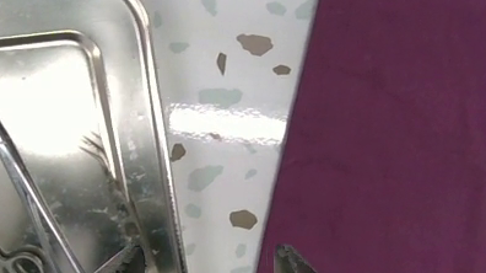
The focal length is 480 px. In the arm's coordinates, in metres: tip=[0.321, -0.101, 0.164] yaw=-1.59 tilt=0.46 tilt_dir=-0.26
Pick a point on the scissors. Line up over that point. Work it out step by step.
Scissors: at (3, 272)
Where the gripper would land: (189, 115)
Error right in the picture ≈ -0.124 m
Error up in the picture ≈ -0.103 m
Picture right, in the arm's axes = (cos(yaw), sin(yaw)) = (cos(-1.59), sin(-1.59)) = (-0.019, -1.000)
Picture up, in the arm's axes = (-sin(yaw), cos(yaw)) = (1.000, -0.019)
Move = error right · picture right + error up · picture up = -0.124 · (-0.019, -1.000) + (-0.103) · (1.000, -0.019) = (-0.101, 0.126) m
Target = tip + move = (0.321, -0.101) + (-0.101, 0.126) = (0.220, 0.025) m
Distance to move = √((-0.101)² + 0.126²) = 0.161 m
Lined up before the move (within 0.02 m)? 0.161 ≥ 0.02, so no
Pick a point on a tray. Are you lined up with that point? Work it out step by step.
Tray: at (47, 44)
Where the gripper would land: (189, 115)
Error right in the picture ≈ -0.077 m
Error up in the picture ≈ 0.042 m
Picture right, in the arm's axes = (cos(yaw), sin(yaw)) = (cos(-1.59), sin(-1.59)) = (-0.019, -1.000)
Picture up, in the arm's axes = (-sin(yaw), cos(yaw)) = (1.000, -0.019)
Move = error right · picture right + error up · picture up = -0.077 · (-0.019, -1.000) + 0.042 · (1.000, -0.019) = (0.043, 0.076) m
Target = tip + move = (0.321, -0.101) + (0.043, 0.076) = (0.364, -0.025) m
Distance to move = √(0.043² + 0.076²) = 0.087 m
Lined up (within 0.02 m)? 0.087 ≥ 0.02, so no
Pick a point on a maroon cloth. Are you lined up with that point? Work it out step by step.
Maroon cloth: at (442, 191)
Where the gripper would land: (189, 115)
Error right in the picture ≈ 0.173 m
Error up in the picture ≈ -0.058 m
Picture right, in the arm's axes = (cos(yaw), sin(yaw)) = (cos(-1.59), sin(-1.59)) = (-0.019, -1.000)
Picture up, in the arm's axes = (-sin(yaw), cos(yaw)) = (1.000, -0.019)
Move = error right · picture right + error up · picture up = 0.173 · (-0.019, -1.000) + (-0.058) · (1.000, -0.019) = (-0.061, -0.172) m
Target = tip + move = (0.321, -0.101) + (-0.061, -0.172) = (0.260, -0.273) m
Distance to move = √((-0.061)² + (-0.172)²) = 0.182 m
Lined up (within 0.02 m)? 0.182 ≥ 0.02, so no
